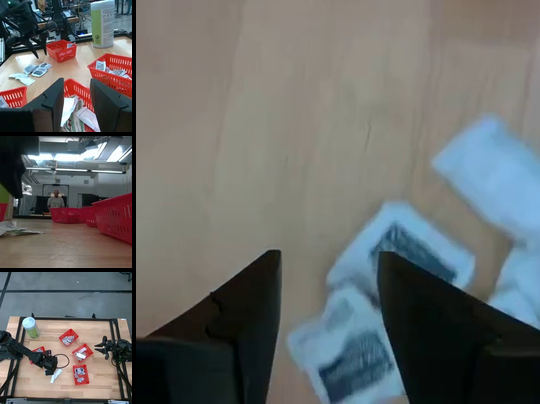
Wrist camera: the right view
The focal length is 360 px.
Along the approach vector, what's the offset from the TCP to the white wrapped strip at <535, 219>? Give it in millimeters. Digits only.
63
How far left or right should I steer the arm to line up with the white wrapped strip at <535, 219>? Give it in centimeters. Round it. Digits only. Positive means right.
+11
